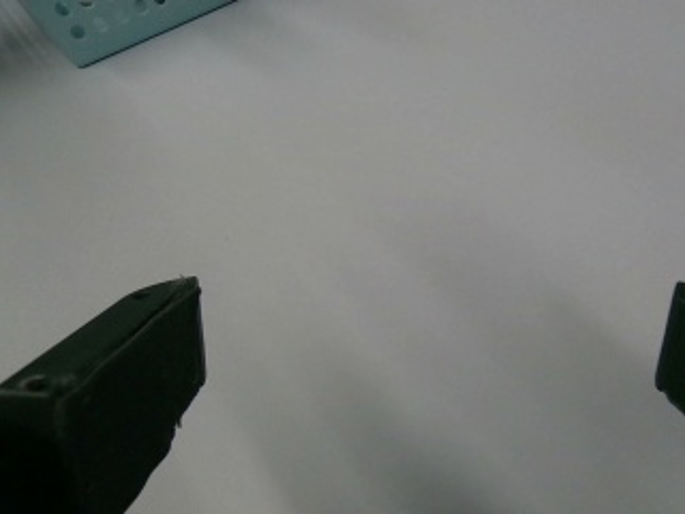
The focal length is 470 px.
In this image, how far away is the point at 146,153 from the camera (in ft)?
0.889

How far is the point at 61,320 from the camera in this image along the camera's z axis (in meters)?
0.208

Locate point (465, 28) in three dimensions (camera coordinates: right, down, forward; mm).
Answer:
(81, -150, 299)

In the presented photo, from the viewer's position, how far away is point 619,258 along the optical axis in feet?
0.576

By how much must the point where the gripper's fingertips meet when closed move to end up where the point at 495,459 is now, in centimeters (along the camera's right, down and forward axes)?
(2.9, 5.7, 3.0)

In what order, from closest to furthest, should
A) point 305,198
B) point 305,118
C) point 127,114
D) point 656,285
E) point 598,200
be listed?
point 656,285 < point 598,200 < point 305,198 < point 305,118 < point 127,114

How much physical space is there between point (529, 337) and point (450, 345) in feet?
0.094

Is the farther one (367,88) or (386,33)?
(386,33)

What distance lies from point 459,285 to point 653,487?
0.090 meters

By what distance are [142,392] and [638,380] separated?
150mm

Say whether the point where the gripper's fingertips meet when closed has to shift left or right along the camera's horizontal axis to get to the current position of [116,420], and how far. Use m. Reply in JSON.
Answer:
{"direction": "left", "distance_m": 0.050}

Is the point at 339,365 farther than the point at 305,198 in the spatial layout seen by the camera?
No

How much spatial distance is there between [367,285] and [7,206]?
0.205 meters

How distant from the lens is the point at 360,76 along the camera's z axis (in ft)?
0.930

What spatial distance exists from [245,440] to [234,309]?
5.4 centimetres

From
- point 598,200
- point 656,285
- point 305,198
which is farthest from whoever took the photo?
point 305,198

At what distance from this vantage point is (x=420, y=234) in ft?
0.658

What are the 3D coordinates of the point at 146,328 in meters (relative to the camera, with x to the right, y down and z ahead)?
(-0.030, 0.011, 0.074)

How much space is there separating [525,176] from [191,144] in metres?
0.181

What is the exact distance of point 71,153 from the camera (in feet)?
0.932

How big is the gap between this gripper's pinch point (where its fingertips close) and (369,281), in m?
0.080

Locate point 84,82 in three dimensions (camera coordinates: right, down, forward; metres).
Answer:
(-0.175, -0.120, 0.333)

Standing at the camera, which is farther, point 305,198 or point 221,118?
point 221,118

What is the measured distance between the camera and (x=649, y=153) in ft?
0.676

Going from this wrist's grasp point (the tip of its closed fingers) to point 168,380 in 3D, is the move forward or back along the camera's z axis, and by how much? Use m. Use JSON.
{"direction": "back", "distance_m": 0.032}

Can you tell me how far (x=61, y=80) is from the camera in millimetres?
342

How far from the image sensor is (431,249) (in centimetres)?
19.5
